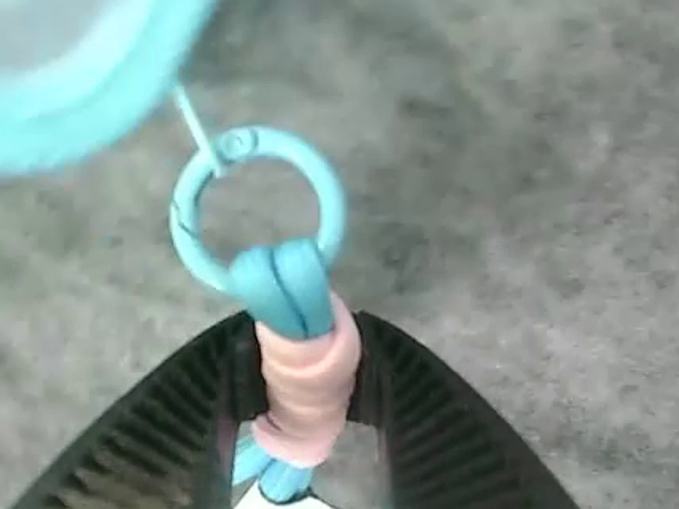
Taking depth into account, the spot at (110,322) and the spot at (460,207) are 7.9 centimeters apart.
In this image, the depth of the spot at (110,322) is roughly 15.7 centimeters.
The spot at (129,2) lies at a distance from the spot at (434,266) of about 7.9 centimeters.
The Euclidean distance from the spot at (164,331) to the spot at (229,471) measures 6.1 centimeters.
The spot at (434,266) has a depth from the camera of 15.1 centimeters.
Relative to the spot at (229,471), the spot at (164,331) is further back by 5.5 centimeters.
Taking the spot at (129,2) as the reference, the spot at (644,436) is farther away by 3.1 centimeters.
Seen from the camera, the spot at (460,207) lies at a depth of 14.6 centimeters.
